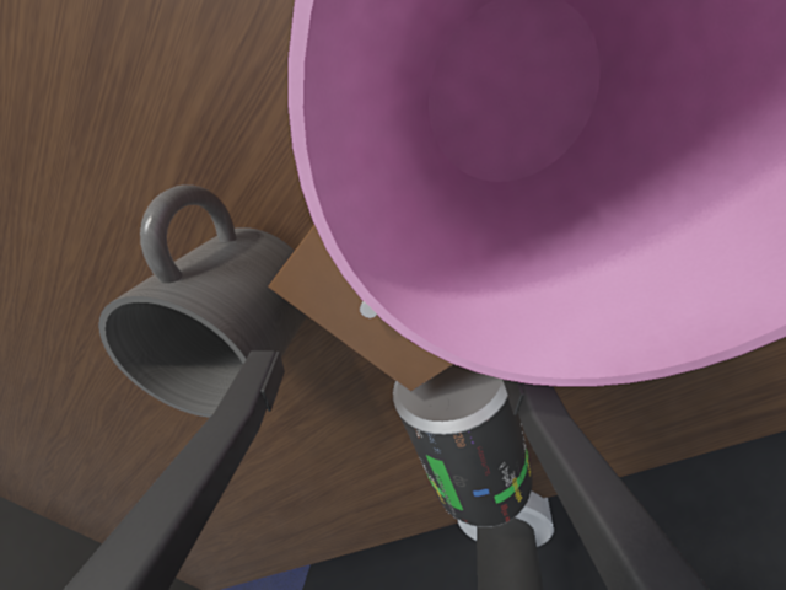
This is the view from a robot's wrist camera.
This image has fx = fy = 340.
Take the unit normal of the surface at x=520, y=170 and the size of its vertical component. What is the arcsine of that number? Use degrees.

89°

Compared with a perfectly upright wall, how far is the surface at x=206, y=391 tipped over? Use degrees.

0°

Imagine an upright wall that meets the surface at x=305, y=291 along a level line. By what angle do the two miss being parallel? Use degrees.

90°

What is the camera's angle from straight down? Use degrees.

35°

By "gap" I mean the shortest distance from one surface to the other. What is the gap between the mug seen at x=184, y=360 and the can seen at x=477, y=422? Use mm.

73 mm

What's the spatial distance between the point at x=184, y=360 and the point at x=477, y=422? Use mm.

183 mm

